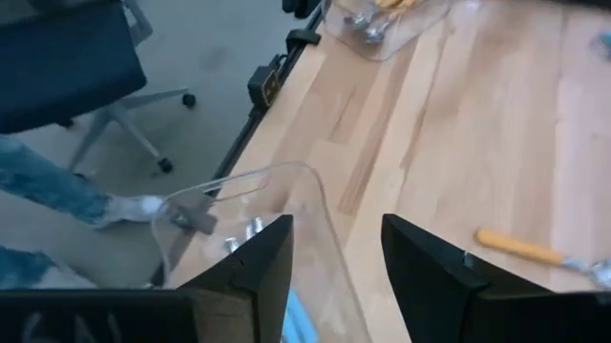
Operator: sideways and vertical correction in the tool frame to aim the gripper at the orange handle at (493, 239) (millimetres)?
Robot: You'd move 218 millimetres right and 153 millimetres down.
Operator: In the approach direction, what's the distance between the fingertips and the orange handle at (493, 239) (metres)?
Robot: Something like 0.229 metres.
